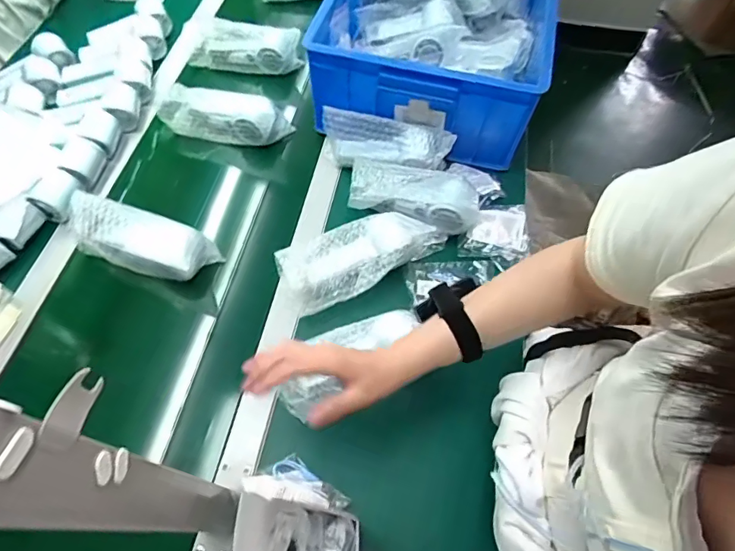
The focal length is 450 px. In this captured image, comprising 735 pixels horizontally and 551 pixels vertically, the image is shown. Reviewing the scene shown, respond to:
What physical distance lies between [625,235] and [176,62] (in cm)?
82.8

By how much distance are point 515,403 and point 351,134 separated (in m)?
0.46

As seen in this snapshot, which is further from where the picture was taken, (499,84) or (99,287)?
(99,287)

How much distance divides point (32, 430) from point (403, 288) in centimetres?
49.0

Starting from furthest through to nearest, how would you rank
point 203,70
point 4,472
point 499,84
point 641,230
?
point 203,70 → point 499,84 → point 641,230 → point 4,472

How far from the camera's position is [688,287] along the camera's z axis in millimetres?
229

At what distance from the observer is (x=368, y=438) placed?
0.57m

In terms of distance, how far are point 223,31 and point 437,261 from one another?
22.52 inches

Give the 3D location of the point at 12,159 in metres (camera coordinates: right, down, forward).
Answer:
(-0.513, -0.168, 0.650)

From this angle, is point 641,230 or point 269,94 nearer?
point 641,230

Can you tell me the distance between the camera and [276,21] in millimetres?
1004

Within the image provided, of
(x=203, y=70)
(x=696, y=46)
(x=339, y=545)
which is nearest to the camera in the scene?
(x=339, y=545)

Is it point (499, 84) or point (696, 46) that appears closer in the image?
point (499, 84)

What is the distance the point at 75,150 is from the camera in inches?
26.68

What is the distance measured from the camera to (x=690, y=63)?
1841mm

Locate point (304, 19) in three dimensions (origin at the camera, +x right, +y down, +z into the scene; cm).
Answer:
(-13.9, -57.0, 100.8)

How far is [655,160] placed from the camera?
5.960 feet

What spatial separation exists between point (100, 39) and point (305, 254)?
63.1cm

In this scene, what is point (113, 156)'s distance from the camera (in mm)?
714

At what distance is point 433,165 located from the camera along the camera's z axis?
2.251 ft

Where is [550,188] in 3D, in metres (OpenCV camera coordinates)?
(0.492, -0.235, 1.219)

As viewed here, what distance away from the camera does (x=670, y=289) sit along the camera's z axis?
241 millimetres

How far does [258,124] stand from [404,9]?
0.32 meters
